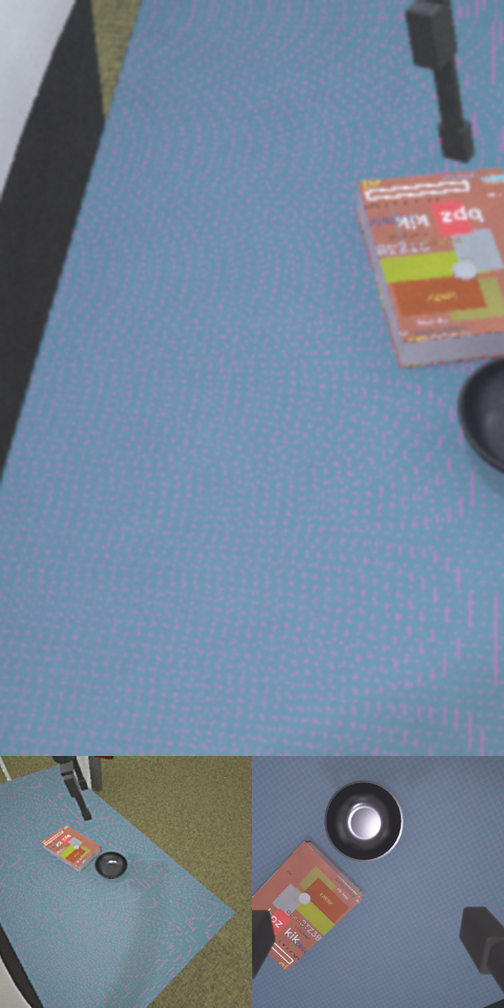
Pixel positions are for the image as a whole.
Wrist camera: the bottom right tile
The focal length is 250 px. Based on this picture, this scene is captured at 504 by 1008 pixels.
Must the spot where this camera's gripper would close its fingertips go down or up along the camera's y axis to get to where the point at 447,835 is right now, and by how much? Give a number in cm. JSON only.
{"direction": "up", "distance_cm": 9.4}

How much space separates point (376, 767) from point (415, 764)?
60 mm

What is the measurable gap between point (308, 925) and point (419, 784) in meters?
0.29

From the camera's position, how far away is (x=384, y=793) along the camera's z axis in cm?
37.5

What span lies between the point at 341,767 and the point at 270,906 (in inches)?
9.98

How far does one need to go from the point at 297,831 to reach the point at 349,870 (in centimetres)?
10.9

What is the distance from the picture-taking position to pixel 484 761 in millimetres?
380

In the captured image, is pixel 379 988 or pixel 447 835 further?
pixel 379 988

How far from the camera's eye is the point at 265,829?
42.0cm

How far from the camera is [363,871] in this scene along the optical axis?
42.3 cm

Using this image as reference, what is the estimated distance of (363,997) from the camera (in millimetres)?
469

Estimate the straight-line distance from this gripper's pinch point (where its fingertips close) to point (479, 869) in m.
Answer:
0.35

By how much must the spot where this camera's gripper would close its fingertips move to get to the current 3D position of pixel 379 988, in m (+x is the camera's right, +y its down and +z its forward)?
(0.007, 0.180, 0.354)

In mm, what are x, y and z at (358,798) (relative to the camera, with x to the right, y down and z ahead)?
(-32, -133, 392)

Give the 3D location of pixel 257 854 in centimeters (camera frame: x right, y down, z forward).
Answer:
(-20.9, -4.8, 42.9)

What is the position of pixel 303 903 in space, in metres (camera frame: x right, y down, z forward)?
(-0.122, 0.036, 0.406)

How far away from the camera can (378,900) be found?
17.00 inches

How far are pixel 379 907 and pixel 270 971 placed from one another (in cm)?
24.6

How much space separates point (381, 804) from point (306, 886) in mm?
178

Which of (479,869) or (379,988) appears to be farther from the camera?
(379,988)

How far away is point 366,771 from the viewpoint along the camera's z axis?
393 mm

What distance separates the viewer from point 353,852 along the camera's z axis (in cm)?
39.9

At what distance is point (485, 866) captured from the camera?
0.41 meters
